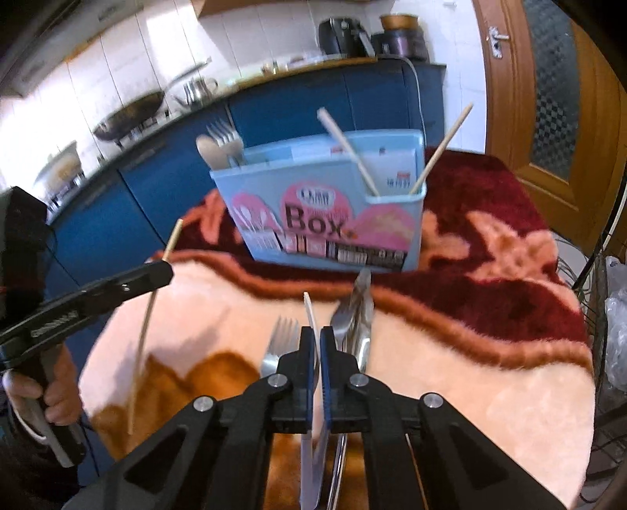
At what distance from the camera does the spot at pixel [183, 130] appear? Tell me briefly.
Approximately 53.7 cm.
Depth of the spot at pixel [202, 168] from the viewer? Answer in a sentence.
The camera is 64.4 cm from the spot at pixel [202, 168].
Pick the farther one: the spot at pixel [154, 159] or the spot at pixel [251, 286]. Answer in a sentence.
The spot at pixel [154, 159] is more distant.
